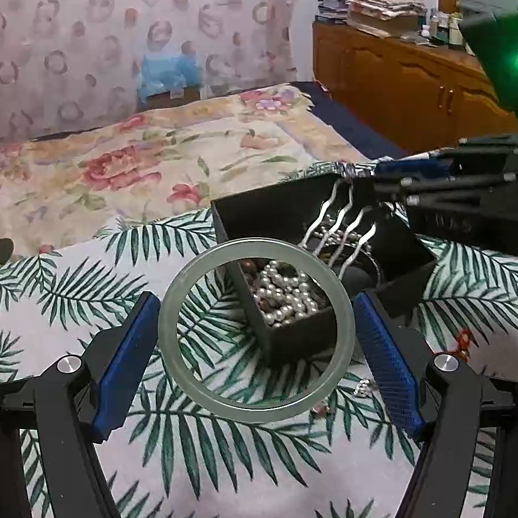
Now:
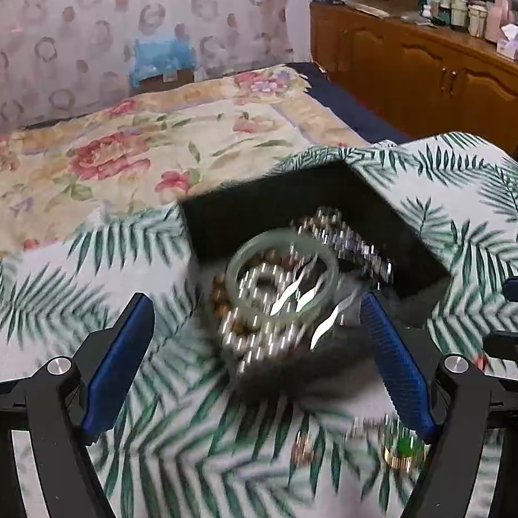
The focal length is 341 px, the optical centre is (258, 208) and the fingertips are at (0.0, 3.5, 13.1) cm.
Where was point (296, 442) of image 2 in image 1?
[314, 398]
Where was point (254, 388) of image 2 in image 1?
[278, 355]
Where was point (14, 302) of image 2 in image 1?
[55, 290]
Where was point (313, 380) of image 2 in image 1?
[327, 347]
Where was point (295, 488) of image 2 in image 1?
[314, 437]
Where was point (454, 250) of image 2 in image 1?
[442, 247]
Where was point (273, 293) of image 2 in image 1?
[292, 277]
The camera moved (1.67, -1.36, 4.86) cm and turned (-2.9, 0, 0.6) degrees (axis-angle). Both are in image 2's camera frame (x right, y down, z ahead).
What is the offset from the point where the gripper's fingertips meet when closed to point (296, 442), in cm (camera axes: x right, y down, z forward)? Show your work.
In image 1: (314, 398)
Lens distortion: too large to triangulate
Depth ~ 15.3 cm
Right of the camera ~ 2.1 cm
Down from the camera ~ 12.7 cm
Offset = (right, down, depth) - fingertips = (2.1, 12.7, 15.3) - (0.0, 3.5, 13.1) = (2.1, 9.2, 2.2) cm
Would closing now pinch that exact spot? no
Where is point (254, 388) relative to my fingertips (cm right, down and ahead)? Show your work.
In image 1: (278, 355)
Lens distortion: too large to triangulate
Depth ~ 15.0 cm
Right of the camera ~ -0.2 cm
Down from the camera ~ 8.8 cm
Offset = (right, down, depth) - fingertips = (-0.2, 8.8, 15.0) - (0.0, 3.5, 13.1) = (-0.2, 5.3, 1.9) cm
Would closing now pinch that exact spot? no
